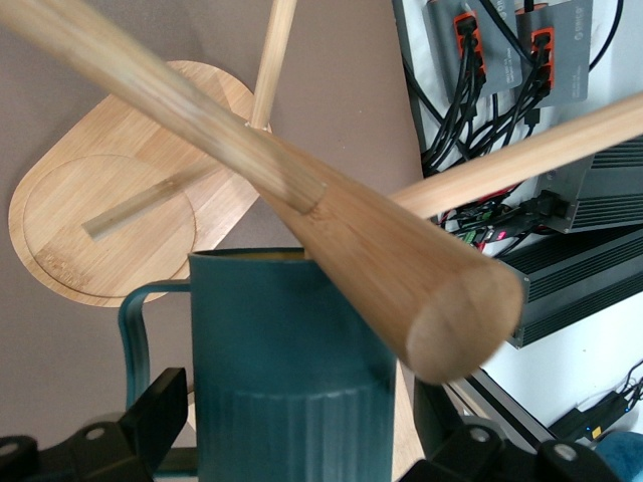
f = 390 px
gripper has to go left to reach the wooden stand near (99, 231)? Yes.
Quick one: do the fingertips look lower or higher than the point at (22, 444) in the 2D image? Higher.
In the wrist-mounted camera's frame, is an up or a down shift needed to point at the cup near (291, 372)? Up.
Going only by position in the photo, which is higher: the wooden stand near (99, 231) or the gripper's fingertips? The wooden stand near (99, 231).
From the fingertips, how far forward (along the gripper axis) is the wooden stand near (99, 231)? 1.4 centimeters.
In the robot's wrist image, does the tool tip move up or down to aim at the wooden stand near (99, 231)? Up.
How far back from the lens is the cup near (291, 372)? 10.9 centimeters.
